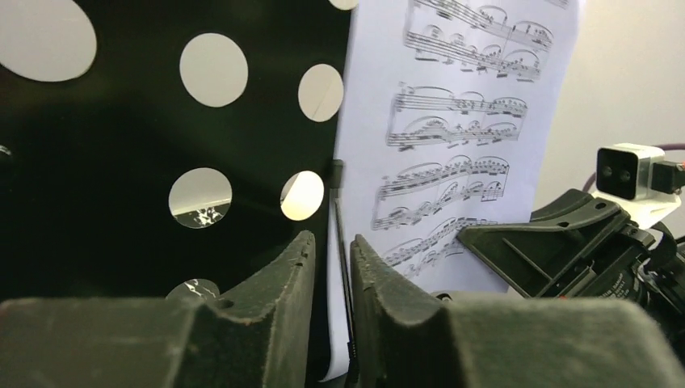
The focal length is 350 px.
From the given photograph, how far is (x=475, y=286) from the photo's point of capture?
289 millimetres

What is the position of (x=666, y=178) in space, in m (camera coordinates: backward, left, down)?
(-0.273, -0.261, -0.015)

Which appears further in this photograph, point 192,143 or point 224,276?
point 224,276

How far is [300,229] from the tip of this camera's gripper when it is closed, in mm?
17

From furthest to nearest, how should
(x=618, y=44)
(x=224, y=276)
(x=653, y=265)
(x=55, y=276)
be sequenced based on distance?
(x=618, y=44) → (x=653, y=265) → (x=224, y=276) → (x=55, y=276)

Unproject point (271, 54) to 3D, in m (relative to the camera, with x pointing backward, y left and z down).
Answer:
(-0.124, 0.023, -0.051)

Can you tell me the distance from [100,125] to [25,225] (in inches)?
1.32

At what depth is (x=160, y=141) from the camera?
10.9 cm

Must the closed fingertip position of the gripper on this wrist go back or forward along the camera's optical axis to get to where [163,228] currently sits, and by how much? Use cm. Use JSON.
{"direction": "back", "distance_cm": 3.1}

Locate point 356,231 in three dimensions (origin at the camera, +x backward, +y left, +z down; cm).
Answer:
(-18.3, -1.1, 1.8)

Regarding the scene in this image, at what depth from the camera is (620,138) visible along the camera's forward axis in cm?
60.0

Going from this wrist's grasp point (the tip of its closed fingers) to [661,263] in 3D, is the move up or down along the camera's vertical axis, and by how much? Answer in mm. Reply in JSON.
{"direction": "down", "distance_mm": 37}

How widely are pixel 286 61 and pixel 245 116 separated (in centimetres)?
2.6

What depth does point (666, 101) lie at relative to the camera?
560mm

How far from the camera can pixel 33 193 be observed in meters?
0.093

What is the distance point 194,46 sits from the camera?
0.350 ft

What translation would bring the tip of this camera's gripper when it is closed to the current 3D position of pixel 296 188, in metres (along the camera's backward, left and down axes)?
(-0.001, 0.015, -0.021)

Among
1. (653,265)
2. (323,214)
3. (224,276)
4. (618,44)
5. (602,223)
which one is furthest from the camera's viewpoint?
(618,44)

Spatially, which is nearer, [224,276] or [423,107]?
[224,276]

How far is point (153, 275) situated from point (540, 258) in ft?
0.925

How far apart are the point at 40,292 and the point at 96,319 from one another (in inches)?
3.73

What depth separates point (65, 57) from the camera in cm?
8.9

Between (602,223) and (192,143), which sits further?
(602,223)

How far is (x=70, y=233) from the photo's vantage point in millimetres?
101

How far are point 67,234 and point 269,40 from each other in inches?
3.47

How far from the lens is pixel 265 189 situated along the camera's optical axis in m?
0.140

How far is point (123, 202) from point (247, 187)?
0.138ft
